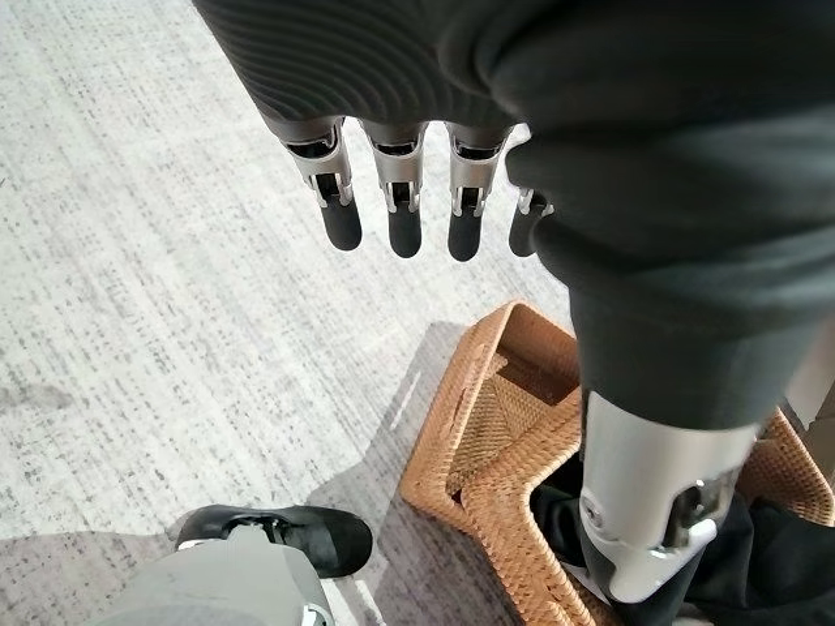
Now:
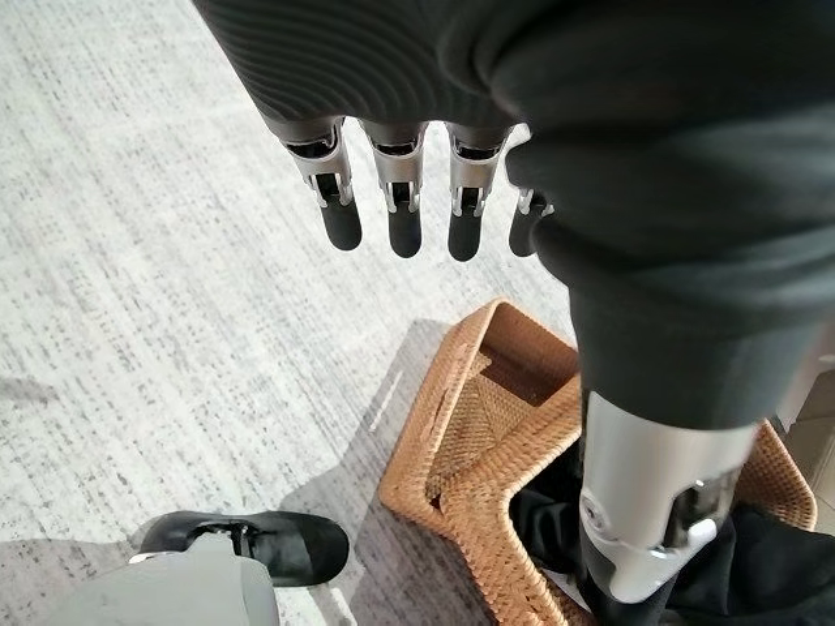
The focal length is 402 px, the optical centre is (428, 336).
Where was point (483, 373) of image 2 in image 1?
[499, 373]
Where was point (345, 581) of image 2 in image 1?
[369, 573]
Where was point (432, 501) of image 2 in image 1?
[453, 496]
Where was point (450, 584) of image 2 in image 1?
[470, 579]
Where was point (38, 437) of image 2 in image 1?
[81, 435]
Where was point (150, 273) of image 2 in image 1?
[183, 280]
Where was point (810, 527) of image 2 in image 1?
[830, 523]
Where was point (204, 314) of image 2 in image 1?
[233, 319]
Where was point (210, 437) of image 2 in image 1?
[241, 435]
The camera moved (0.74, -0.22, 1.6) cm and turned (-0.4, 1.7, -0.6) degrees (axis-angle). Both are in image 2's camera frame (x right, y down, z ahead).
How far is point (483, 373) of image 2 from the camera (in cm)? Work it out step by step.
In image 1: (499, 373)
Lens distortion: small
Corrected for the turn = (499, 373) rotated by (0.4, -1.7, 0.6) degrees = (486, 371)
Parallax in x = 486 - 483 = 3 px, too small to triangulate
Estimated depth ~ 61.3 cm
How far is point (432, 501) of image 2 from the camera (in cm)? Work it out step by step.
In image 1: (453, 496)
Lens distortion: small
Corrected for the turn = (453, 496) rotated by (0.4, -1.7, 0.6) degrees = (439, 493)
Parallax in y = 493 - 501 = -8 px, too small to triangulate
Estimated depth ~ 41.5 cm
